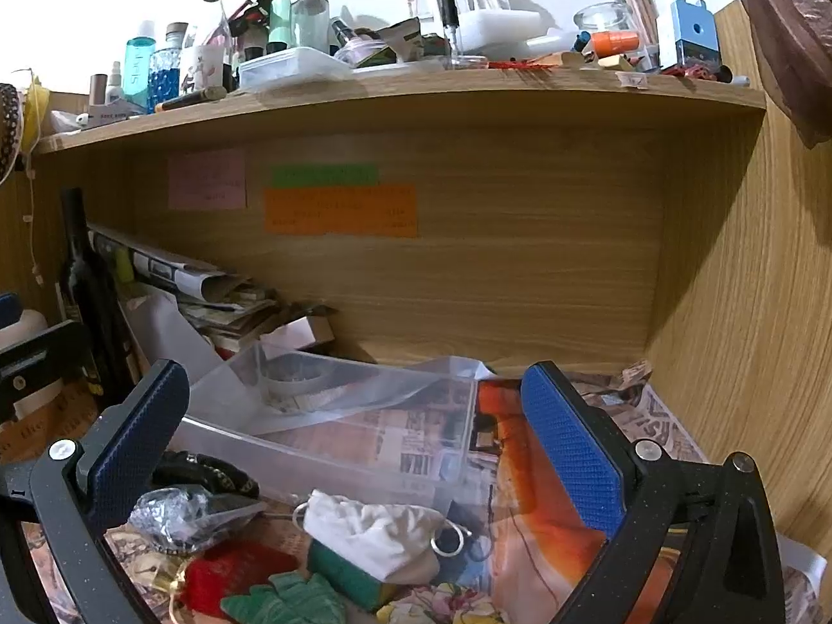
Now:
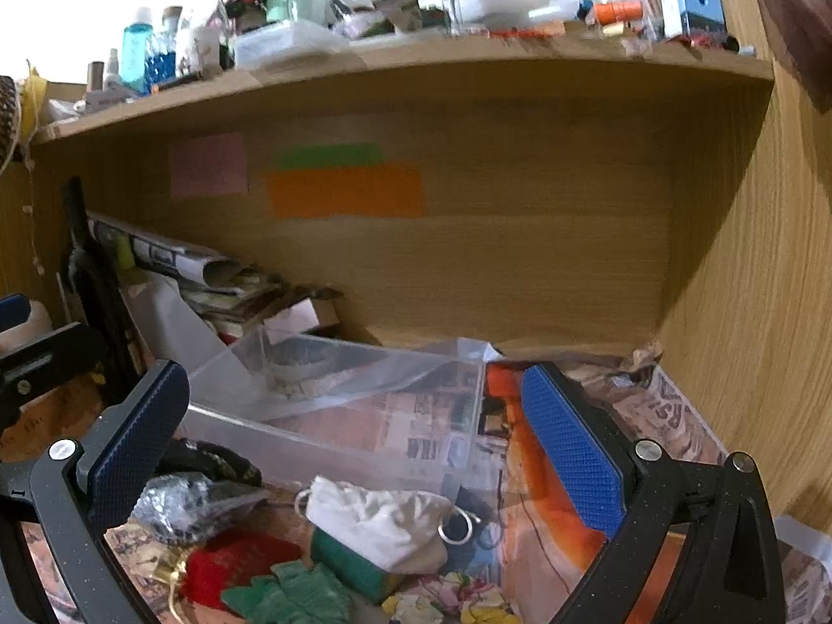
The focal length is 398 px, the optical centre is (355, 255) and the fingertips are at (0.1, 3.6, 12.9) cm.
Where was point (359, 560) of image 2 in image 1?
[354, 570]
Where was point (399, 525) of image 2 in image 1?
[393, 537]
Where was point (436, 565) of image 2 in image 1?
[428, 576]
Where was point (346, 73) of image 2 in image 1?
[348, 100]
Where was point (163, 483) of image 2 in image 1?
[163, 494]
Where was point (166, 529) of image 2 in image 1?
[166, 540]
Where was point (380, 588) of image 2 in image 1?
[374, 597]
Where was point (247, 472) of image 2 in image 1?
[245, 485]
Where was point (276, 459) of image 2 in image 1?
[272, 472]
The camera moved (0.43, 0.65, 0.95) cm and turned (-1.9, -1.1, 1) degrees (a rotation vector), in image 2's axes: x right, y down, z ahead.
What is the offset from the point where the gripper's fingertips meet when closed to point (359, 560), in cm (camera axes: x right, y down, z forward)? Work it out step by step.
In image 1: (354, 570)
Lens distortion: too large to triangulate
Depth: about 19.1 cm
Right of the camera: about 0.2 cm
Down from the camera: about 18.7 cm
Offset = (right, down, depth) - fingertips = (0.2, 18.7, 19.1) - (0.1, 3.6, 12.9) = (0.1, 15.1, 6.2) cm
Between the fingers? no
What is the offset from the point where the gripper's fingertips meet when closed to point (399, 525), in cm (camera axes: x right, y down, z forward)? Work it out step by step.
In image 1: (393, 537)
Lens distortion: too large to triangulate
Depth: about 20.3 cm
Right of the camera: about 2.7 cm
Down from the camera: about 16.7 cm
Offset = (right, down, depth) - fingertips = (2.7, 16.7, 20.3) - (0.1, 3.6, 12.9) = (2.6, 13.1, 7.4) cm
Between the fingers? no
